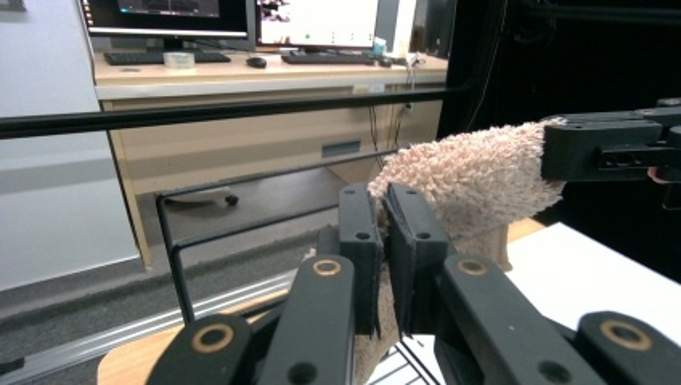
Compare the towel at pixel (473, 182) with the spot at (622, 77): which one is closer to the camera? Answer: the towel at pixel (473, 182)
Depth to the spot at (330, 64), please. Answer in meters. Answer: roughly 1.593 m
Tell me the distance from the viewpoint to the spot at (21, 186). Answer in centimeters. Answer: roughly 104.7 cm
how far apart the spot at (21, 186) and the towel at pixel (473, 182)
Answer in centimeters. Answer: roughly 136.5 cm
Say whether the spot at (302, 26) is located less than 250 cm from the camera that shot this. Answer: yes
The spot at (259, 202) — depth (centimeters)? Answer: roughly 188.2 cm
